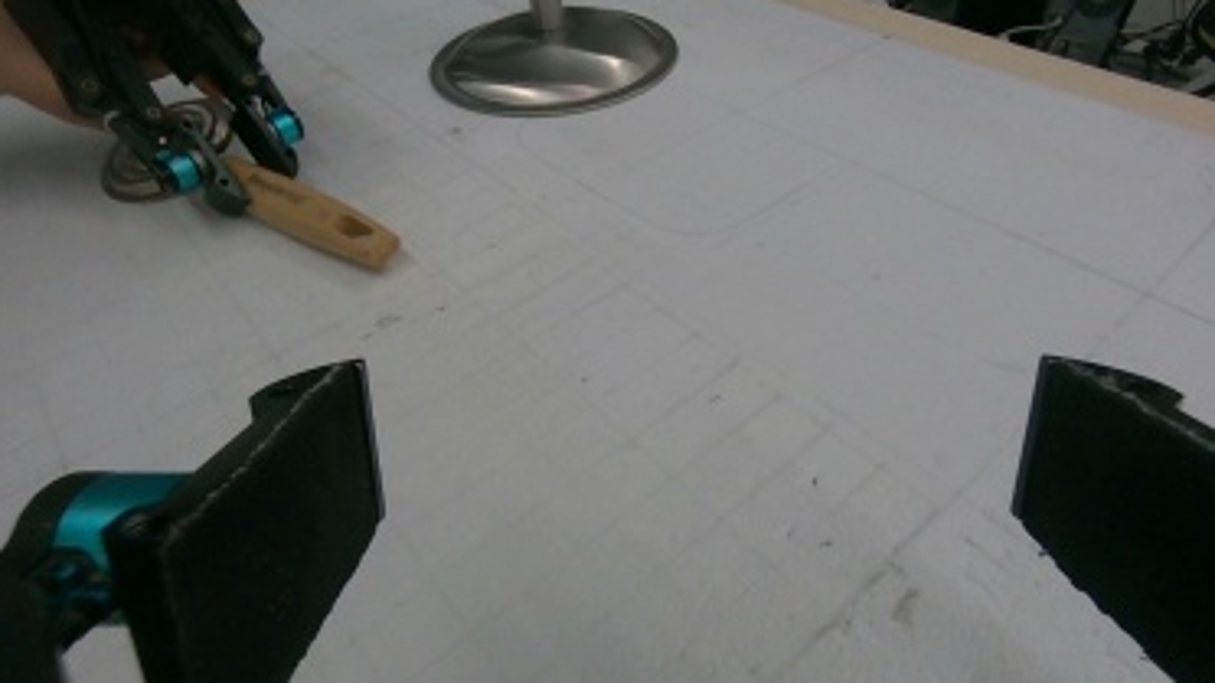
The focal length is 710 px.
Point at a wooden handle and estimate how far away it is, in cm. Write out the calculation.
Position in the image: (292, 204)
Edge pixels: (293, 237), (316, 190)
Span in pixels = √((316 − 293)² + (237 − 190)²) = 52 px
Actual span ≈ 2.2 cm
Depth = focal length × actual span / span in pixels = 710 × 2.2 / 52 = 30.0 cm
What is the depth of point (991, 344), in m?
0.243
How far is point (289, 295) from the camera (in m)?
0.285
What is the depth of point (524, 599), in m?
0.189
